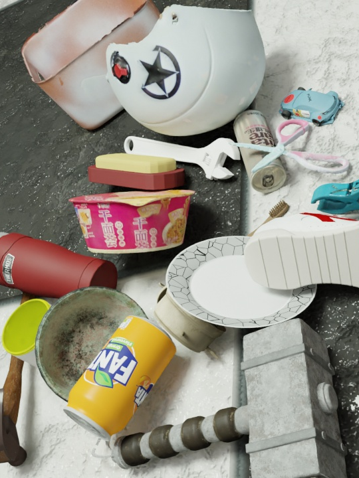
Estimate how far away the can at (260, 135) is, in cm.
91.7
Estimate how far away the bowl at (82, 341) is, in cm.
80.9
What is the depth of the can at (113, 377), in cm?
75.7
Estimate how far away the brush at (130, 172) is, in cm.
99.3
